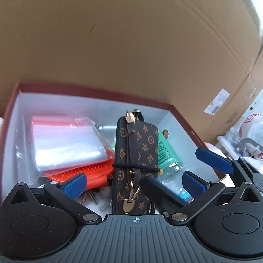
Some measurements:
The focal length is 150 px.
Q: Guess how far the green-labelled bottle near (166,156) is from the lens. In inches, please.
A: 9.9 in
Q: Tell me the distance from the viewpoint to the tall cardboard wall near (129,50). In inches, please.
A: 7.7 in
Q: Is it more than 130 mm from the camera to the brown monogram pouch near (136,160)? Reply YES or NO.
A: YES
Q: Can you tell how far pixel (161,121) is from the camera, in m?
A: 0.328 m
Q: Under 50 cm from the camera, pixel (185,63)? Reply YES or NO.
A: YES
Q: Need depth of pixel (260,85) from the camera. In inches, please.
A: 18.9 in
